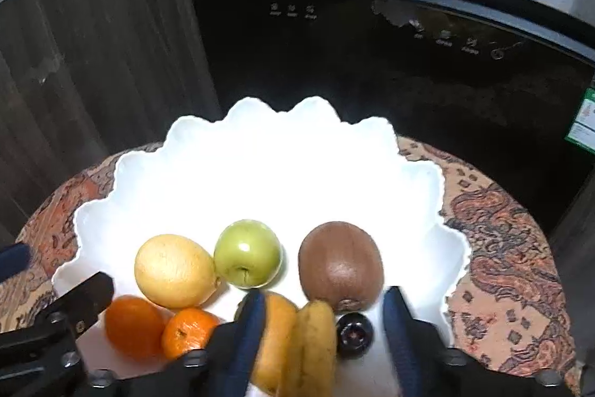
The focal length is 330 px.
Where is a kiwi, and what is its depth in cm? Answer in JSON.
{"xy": [341, 266], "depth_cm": 19.3}
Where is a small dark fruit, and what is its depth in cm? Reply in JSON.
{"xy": [353, 335], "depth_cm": 18.6}
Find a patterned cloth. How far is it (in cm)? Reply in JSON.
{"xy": [499, 246], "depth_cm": 24.9}
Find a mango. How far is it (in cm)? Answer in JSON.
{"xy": [277, 338], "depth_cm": 17.8}
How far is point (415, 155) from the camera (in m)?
0.323
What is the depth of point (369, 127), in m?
0.253
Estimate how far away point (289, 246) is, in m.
0.257
